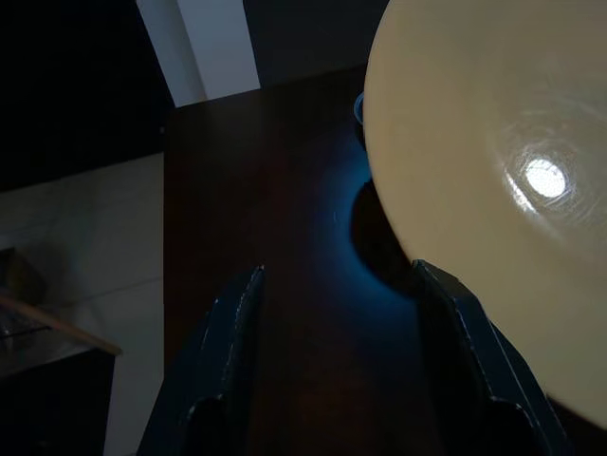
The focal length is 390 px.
**What's nearer the camera in this picture, the spot at pixel (236, 343) or the spot at pixel (274, 191)?
[1] the spot at pixel (236, 343)
[2] the spot at pixel (274, 191)**
1

**What is the true 3D distance from the spot at pixel (328, 333) to the spot at pixel (543, 413)?
[1] 21.6 cm
[2] 45.5 cm**
1

**Say the depth of the spot at pixel (328, 333).
[1] 27.4 cm
[2] 15.6 cm**
1

**Depth to the spot at pixel (186, 414), please.
[1] 3.1 cm
[2] 6.3 cm
[3] 13.0 cm**
2

**Let me know the depth of the spot at pixel (543, 413).
[1] 10.3 cm
[2] 6.4 cm
[3] 26.8 cm
[4] 16.6 cm**
2

**is the spot at pixel (488, 159) further away than 30 cm from cam
[1] Yes
[2] No**
2

**What's the distance from my viewpoint to the spot at pixel (550, 36)?
[1] 14.8 cm
[2] 8.3 cm**
1

